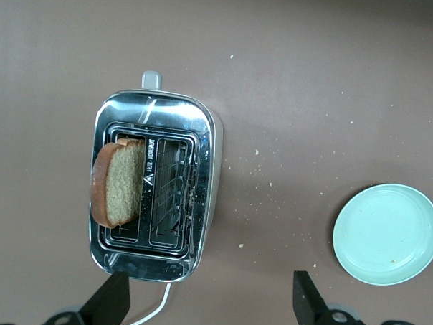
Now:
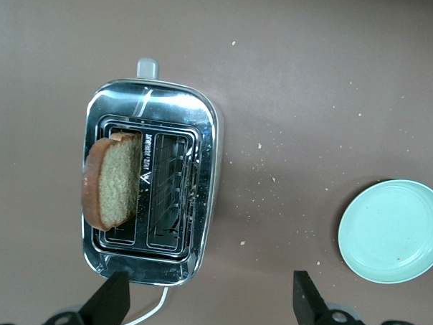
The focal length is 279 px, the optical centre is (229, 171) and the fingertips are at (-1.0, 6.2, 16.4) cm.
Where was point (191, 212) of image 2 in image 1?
[190, 211]
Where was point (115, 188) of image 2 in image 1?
[120, 188]
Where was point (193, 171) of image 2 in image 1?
[192, 174]
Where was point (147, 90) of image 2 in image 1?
[151, 100]
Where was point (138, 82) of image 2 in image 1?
[142, 92]
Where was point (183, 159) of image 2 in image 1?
[184, 164]
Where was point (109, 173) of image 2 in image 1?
[115, 174]
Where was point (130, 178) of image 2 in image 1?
[134, 180]
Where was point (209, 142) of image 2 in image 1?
[207, 146]
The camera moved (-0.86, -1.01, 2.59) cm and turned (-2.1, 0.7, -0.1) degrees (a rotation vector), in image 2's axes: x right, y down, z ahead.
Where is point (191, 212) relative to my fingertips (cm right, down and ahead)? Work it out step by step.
Same point in image 1: (190, 211)
Lens distortion: small
Without the rotation = (190, 211) rotated by (2.1, -0.7, 0.1) degrees = (187, 201)
Parallax in y = 201 - 212 = -11 px
Pixels from centre = 201 - 171 = 30 px
Depth = (focal length * move down - pixels from centre * move ahead) / parallax = (279 * (-1.01) - 30 * 2.59) / (-11) = (-281.79 - 77.7) / (-11) = -359.49 / (-11) = 32.7 cm
Right of the camera = (x - centre x) * depth / focal length = (191 - 229) * 32.7 / 279 = -4.5 cm
Down from the camera = (y - centre y) * depth / focal length = (212 - 171) * 32.7 / 279 = 4.8 cm
Offset = (right, down, depth) - fingertips = (-4.5, 4.8, 32.7) - (-1.0, 6.2, 16.4) = (-3.5, -1.4, 16.3) cm
Between the fingers? no
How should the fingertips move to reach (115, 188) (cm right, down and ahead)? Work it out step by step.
Same point in image 1: (120, 188)
Lens distortion: small
Without the rotation = (120, 188) rotated by (2.1, -0.7, 0.1) degrees = (116, 178)
Parallax in y = 178 - 188 = -10 px
Pixels from centre = 178 - 171 = 7 px
Depth = (focal length * move down - pixels from centre * move ahead) / parallax = (279 * (-1.01) - 7 * 2.59) / (-10) = (-281.79 - 18.13) / (-10) = -299.92 / (-10) = 30.0 cm
Right of the camera = (x - centre x) * depth / focal length = (115 - 229) * 30.0 / 279 = -12.3 cm
Down from the camera = (y - centre y) * depth / focal length = (188 - 171) * 30.0 / 279 = 1.8 cm
Offset = (right, down, depth) - fingertips = (-12.3, 1.8, 30.0) - (-1.0, 6.2, 16.4) = (-11.3, -4.4, 13.6) cm
Between the fingers? no
